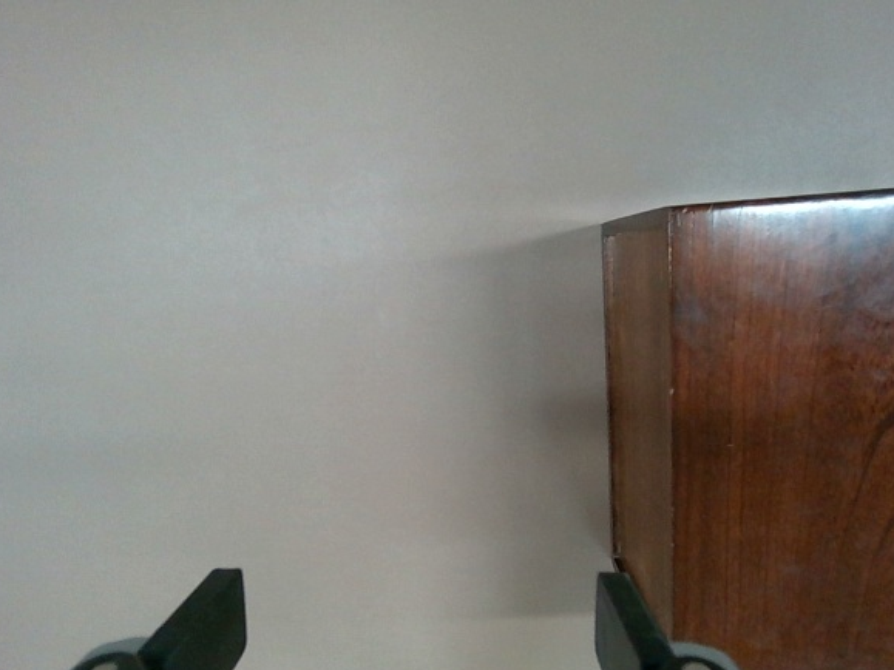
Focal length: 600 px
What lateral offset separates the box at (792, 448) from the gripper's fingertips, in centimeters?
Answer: For the box at (792, 448): 22.6 cm to the right.
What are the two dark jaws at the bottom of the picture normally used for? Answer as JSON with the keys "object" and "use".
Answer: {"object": "gripper jaws", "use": "grasping and holding things"}
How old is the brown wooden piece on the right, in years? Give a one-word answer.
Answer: Unknown
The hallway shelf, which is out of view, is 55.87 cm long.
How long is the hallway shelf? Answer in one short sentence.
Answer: The hallway shelf is 55.87 cm long.
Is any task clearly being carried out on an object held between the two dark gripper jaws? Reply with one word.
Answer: No
